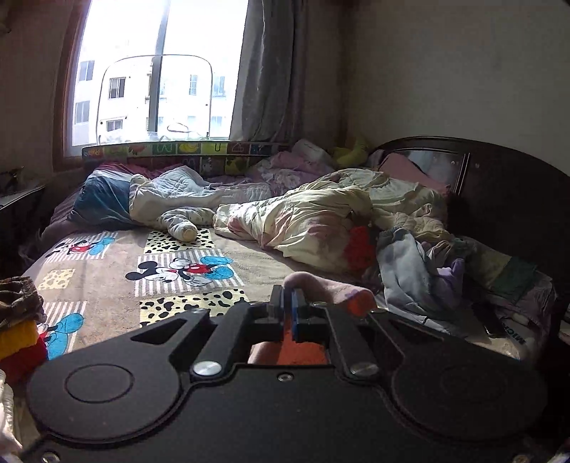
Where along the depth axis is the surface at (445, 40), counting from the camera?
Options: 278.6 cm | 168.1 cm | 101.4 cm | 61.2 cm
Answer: 101.4 cm
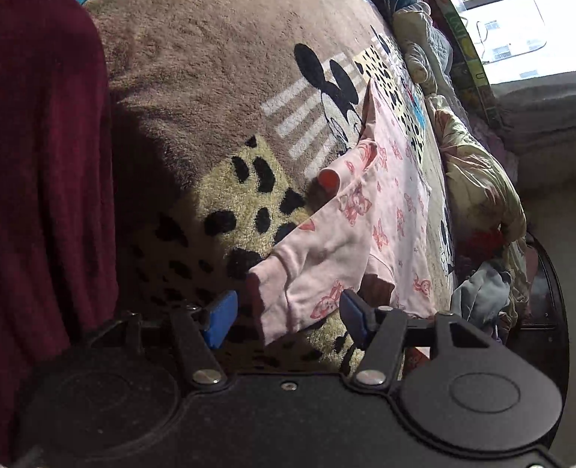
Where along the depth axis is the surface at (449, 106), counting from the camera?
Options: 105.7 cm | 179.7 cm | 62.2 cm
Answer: 105.7 cm
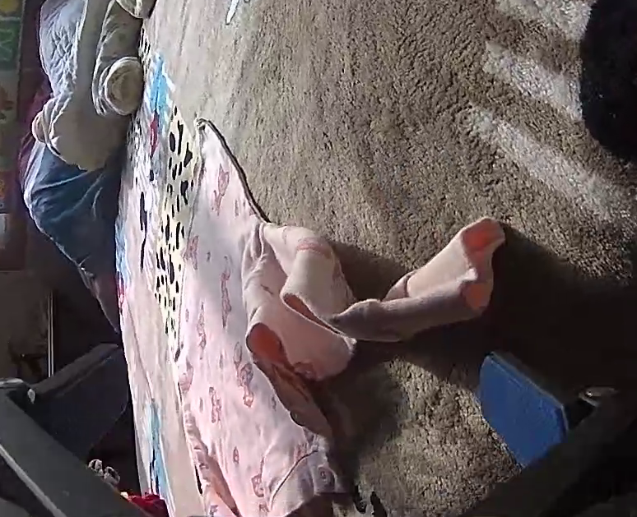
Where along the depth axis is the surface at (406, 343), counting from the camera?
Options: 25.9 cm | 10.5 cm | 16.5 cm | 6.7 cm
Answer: 25.9 cm
